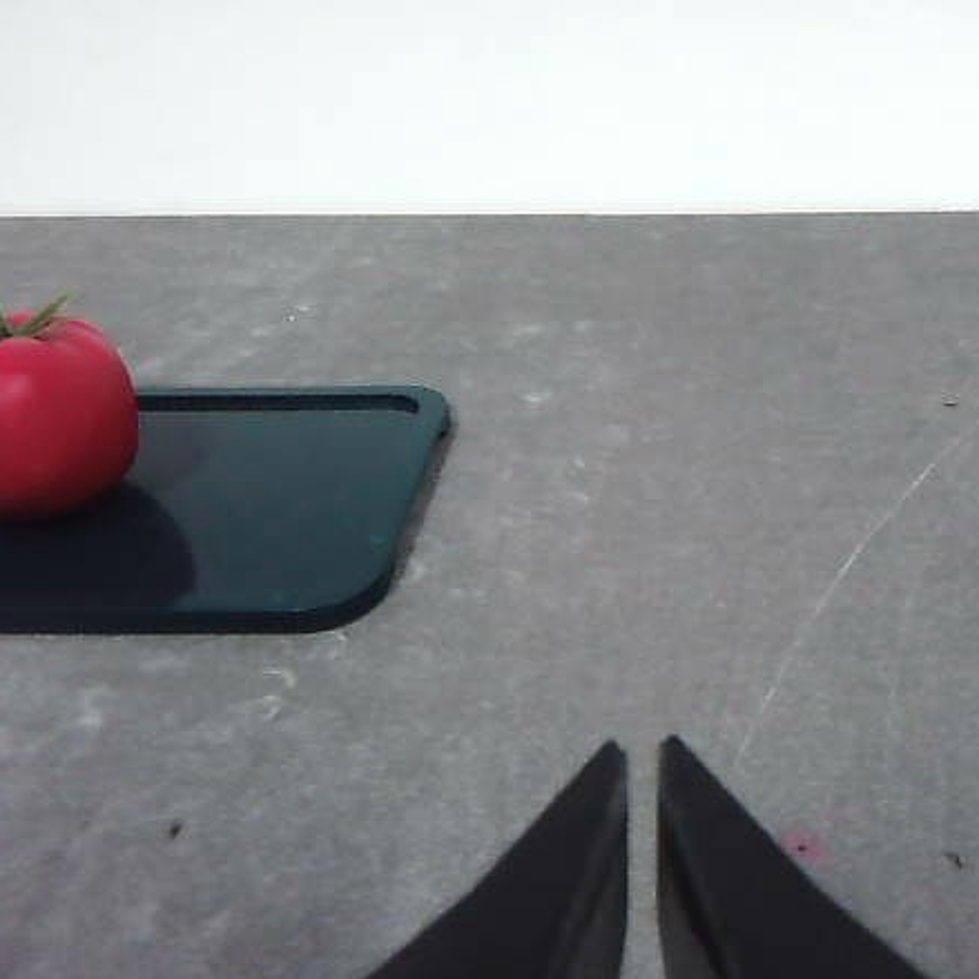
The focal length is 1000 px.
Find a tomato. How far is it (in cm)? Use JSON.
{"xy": [23, 413], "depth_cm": 33.2}
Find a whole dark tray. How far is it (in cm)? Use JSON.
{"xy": [259, 514], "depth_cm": 37.2}
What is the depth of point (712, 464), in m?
0.408
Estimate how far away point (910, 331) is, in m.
0.517
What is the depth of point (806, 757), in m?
0.275
